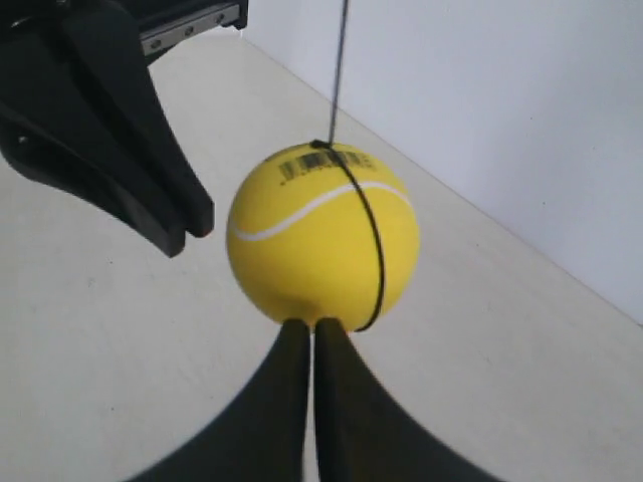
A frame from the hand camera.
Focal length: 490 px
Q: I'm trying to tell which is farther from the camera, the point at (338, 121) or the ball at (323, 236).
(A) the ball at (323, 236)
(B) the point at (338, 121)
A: (B)
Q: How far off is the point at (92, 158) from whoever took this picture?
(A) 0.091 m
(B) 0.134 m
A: (B)
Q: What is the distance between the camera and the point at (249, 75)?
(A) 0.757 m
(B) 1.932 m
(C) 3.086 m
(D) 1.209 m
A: (A)
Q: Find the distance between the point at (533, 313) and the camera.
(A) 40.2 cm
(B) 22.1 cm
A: (A)
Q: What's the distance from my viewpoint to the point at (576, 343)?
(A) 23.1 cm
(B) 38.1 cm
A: (B)
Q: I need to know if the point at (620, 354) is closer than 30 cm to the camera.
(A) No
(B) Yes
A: (A)
